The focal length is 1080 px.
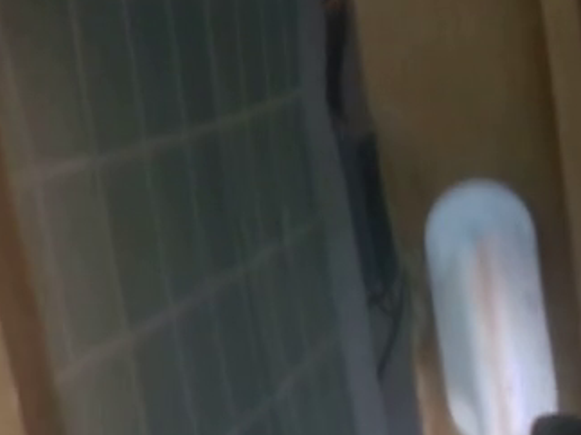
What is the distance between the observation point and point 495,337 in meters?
0.126

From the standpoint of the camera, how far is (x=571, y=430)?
0.351 ft

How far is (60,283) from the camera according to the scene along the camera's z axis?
23.5 cm

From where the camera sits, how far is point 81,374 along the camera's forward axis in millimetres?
237

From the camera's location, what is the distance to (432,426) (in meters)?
0.134

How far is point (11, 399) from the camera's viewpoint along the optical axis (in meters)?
0.199
